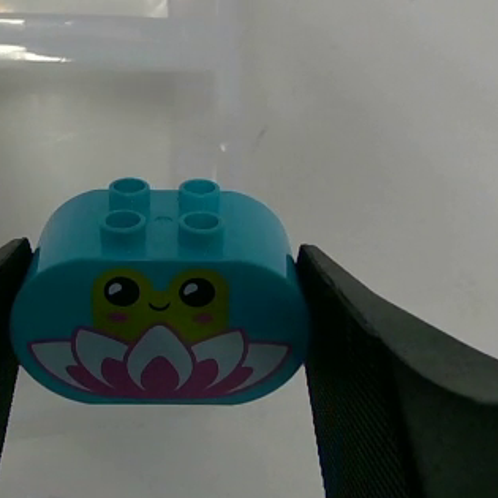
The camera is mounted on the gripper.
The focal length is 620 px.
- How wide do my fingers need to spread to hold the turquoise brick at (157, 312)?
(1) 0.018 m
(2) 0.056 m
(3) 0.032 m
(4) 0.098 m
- (2) 0.056 m
